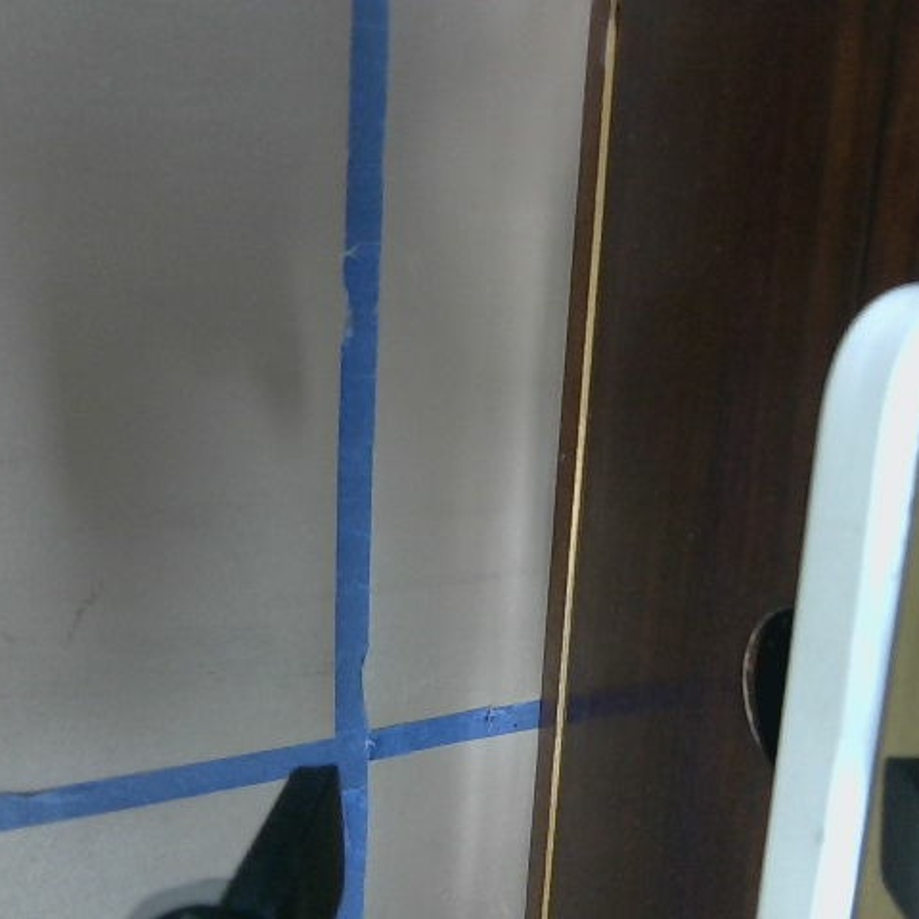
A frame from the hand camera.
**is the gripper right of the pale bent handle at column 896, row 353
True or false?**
False

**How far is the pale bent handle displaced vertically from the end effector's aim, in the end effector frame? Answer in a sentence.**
Move 3.0 inches up.

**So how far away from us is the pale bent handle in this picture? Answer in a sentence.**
It's 4.7 inches away.

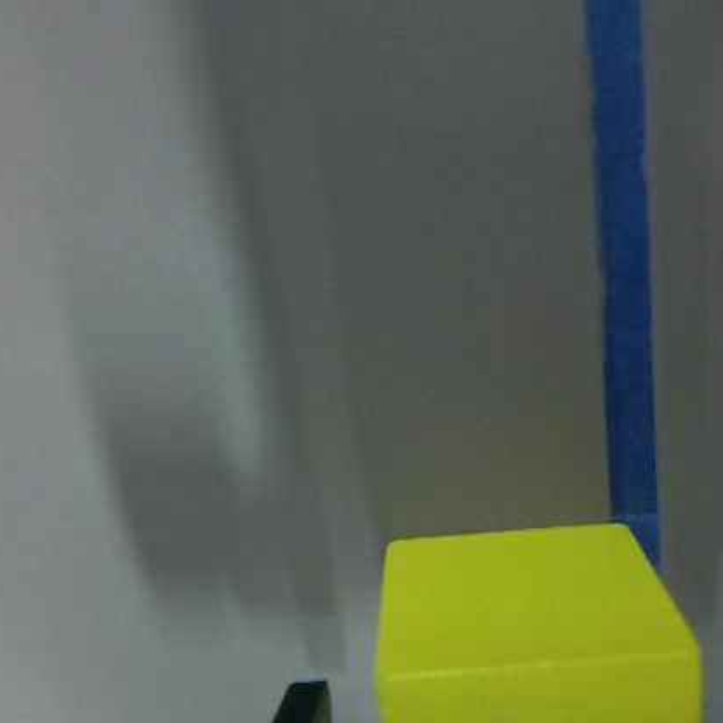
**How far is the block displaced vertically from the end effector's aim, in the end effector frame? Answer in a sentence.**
Move 1.0 inches up.

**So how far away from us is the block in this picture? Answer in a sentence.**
It's 4.8 inches away.

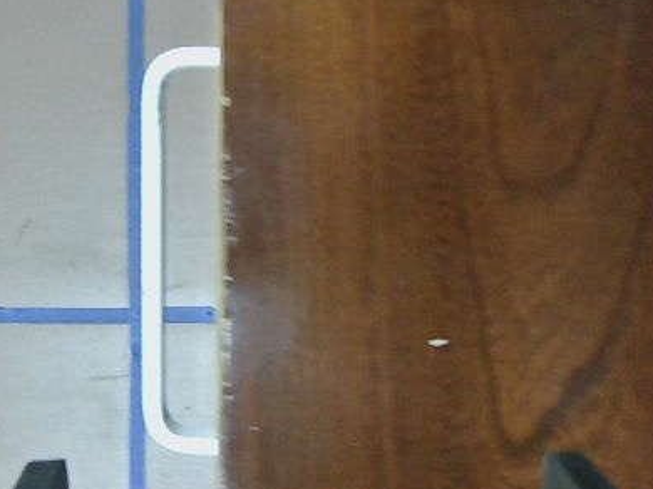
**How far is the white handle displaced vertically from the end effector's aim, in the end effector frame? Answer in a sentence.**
Move 4.1 inches up.

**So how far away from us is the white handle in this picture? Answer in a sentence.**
It's 18.6 inches away.

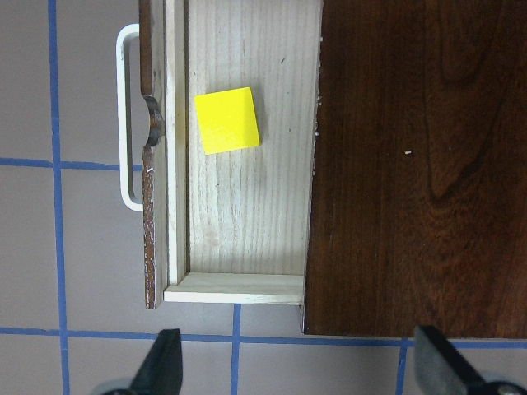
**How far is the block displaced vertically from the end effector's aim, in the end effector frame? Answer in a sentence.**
Move 4.0 inches up.

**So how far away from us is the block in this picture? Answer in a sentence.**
It's 12.8 inches away.

